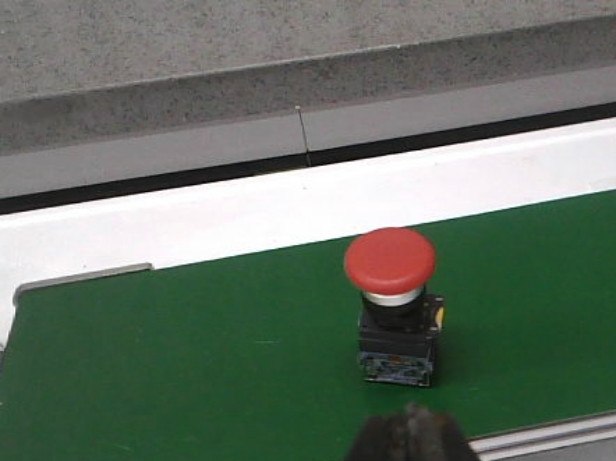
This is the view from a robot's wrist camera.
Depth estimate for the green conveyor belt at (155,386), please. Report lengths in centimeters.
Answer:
34.3 cm
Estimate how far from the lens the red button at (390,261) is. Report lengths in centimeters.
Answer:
27.6 cm
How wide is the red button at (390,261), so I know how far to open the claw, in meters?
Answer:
0.037 m
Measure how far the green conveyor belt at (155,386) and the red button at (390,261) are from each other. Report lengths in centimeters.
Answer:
14.8 cm
